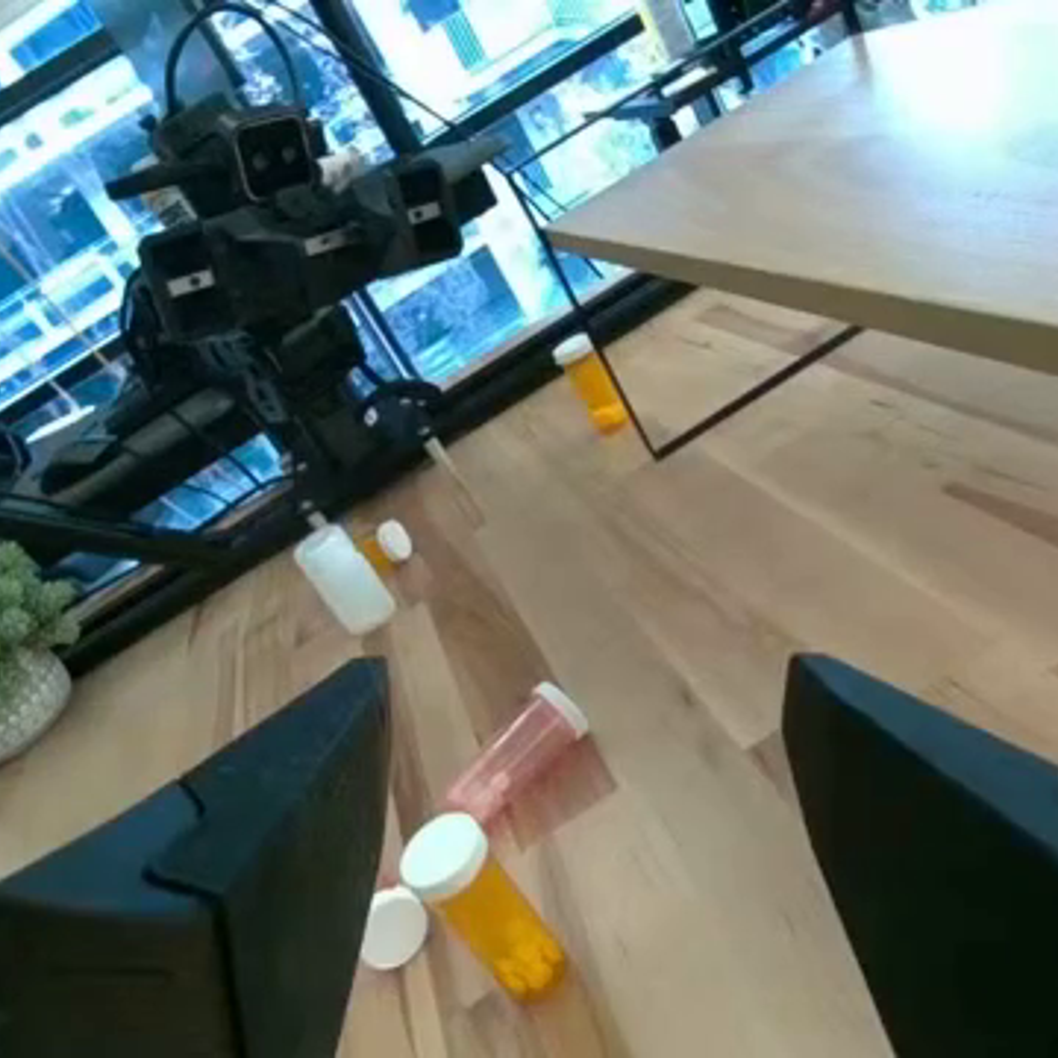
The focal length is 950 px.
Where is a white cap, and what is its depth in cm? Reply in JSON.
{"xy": [445, 853], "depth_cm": 27.5}
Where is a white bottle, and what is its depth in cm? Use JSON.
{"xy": [333, 562], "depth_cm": 54.1}
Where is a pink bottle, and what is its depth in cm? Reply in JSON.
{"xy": [548, 724], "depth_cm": 38.3}
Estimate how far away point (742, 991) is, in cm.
26.1
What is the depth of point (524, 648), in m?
0.459
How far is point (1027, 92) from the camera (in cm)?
28.5
